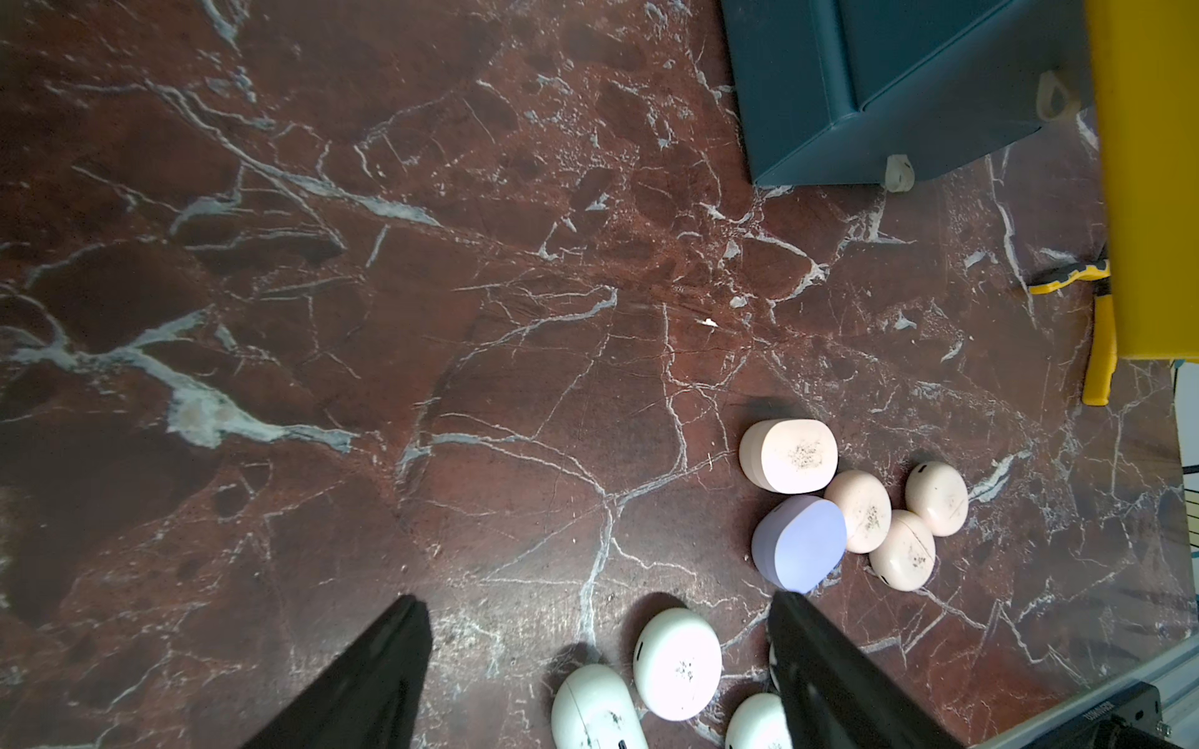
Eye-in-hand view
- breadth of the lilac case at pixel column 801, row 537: 6.0cm
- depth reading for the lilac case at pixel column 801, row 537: 24.4cm
